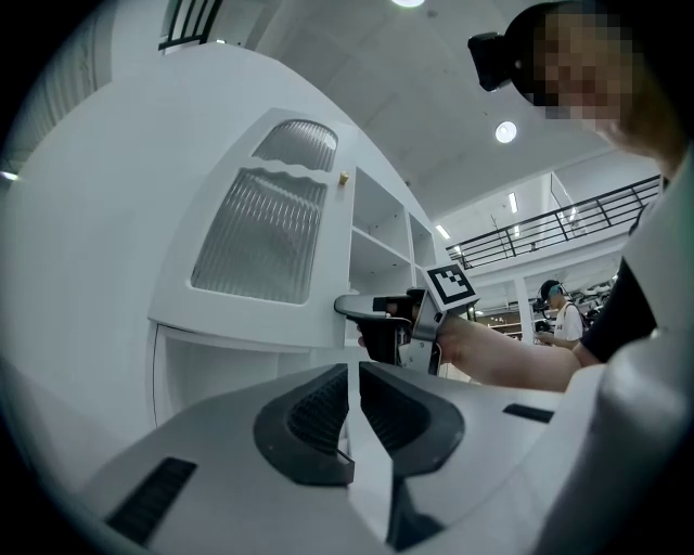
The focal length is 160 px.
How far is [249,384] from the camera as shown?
0.39 m

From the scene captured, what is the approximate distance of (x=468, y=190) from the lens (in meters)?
3.56

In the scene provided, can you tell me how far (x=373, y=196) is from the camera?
0.71 m

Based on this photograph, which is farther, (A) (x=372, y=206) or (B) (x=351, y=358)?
(A) (x=372, y=206)

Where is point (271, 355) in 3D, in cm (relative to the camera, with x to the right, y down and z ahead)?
(-24.5, 23.8, 45.5)

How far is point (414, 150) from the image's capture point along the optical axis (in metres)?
3.67

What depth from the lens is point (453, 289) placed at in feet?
0.61

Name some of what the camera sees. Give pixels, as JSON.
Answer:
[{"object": "door", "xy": [261, 240]}]

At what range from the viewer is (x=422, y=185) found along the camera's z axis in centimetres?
458.1

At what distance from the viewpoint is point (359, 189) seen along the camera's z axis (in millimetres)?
673

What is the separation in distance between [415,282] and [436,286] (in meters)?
0.47

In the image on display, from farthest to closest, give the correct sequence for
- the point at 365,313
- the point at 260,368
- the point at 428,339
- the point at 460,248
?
the point at 460,248
the point at 260,368
the point at 365,313
the point at 428,339

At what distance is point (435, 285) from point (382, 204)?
673mm

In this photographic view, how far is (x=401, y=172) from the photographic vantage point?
168.84 inches

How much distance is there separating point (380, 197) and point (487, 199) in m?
4.63

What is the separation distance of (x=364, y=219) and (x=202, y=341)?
0.84 metres

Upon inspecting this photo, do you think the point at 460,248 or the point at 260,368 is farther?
the point at 460,248

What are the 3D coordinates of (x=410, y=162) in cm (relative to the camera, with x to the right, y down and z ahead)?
(173.7, -339.5, 399.2)
